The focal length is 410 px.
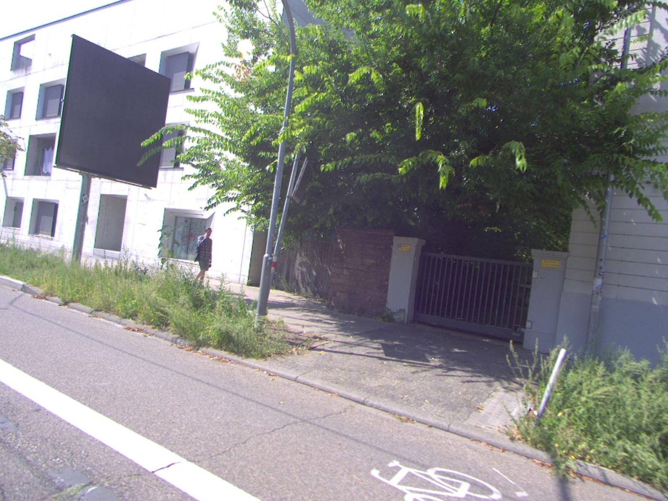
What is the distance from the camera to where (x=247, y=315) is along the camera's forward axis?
8.03 metres

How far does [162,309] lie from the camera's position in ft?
24.4

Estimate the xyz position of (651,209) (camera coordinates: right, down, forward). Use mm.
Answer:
(5855, -724, 7369)

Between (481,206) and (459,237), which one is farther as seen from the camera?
(459,237)

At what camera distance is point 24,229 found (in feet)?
85.1

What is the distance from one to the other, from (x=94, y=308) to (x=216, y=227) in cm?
845

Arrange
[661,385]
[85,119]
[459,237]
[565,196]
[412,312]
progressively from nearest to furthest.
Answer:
[661,385] → [565,196] → [412,312] → [85,119] → [459,237]

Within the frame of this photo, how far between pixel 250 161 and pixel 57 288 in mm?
4976

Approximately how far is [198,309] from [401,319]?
4.65m

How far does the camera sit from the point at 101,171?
36.0 ft

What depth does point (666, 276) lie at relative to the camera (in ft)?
23.6

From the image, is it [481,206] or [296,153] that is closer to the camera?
[296,153]

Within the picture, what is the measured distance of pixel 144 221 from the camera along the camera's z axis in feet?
62.3

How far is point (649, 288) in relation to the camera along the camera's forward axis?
7.31 m

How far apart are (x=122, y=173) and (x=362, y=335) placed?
7.87m

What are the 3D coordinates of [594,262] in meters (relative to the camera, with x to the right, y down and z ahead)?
(5.07, 0.23, 7.81)

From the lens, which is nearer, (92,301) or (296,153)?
(296,153)

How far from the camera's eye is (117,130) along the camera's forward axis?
440 inches

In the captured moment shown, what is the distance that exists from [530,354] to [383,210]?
431 centimetres

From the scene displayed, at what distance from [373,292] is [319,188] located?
2.89m

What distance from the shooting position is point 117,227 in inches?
871

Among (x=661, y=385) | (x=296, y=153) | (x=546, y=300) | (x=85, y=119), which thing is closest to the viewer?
(x=661, y=385)

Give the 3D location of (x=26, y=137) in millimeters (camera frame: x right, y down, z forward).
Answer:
(-19150, -6752, 26781)
